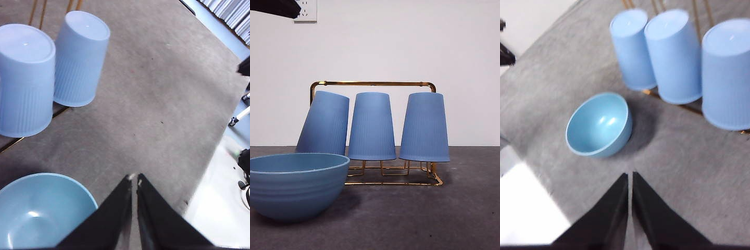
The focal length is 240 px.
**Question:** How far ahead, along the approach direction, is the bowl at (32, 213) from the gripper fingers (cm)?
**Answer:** 12.2 cm ahead.

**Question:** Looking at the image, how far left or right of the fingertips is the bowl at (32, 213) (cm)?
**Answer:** From here, 12.3 cm left.

